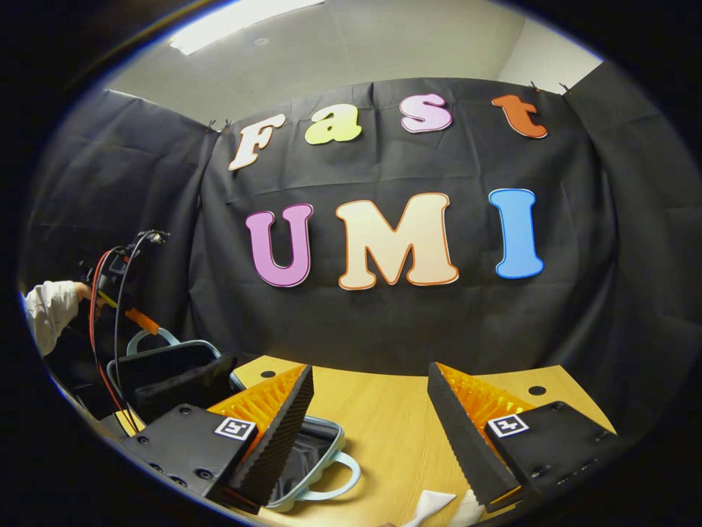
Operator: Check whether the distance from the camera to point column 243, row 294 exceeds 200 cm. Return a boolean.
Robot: false
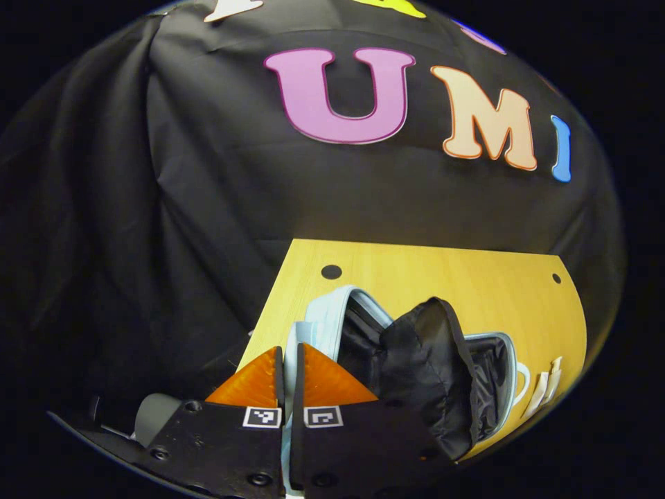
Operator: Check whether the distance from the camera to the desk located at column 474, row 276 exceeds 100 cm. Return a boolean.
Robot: false
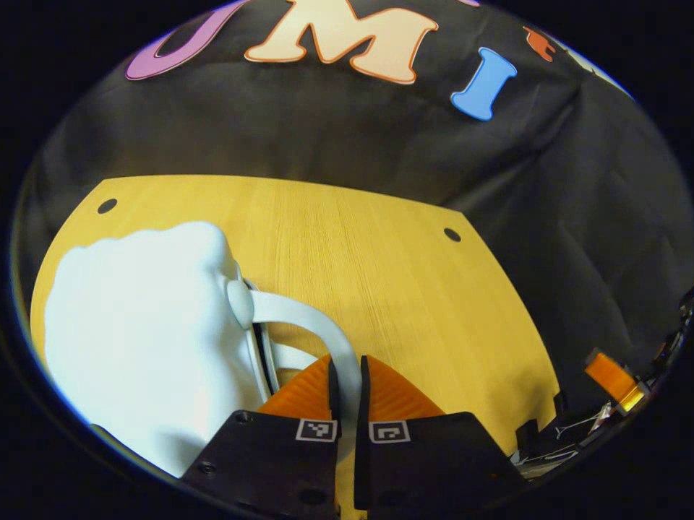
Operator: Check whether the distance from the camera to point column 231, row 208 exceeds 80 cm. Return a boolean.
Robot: false
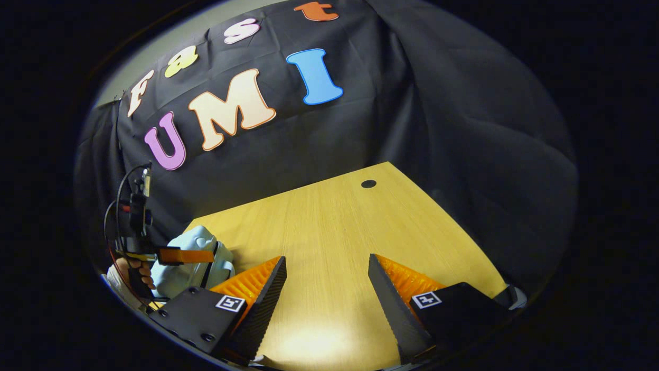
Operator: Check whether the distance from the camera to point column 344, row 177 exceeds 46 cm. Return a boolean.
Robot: true
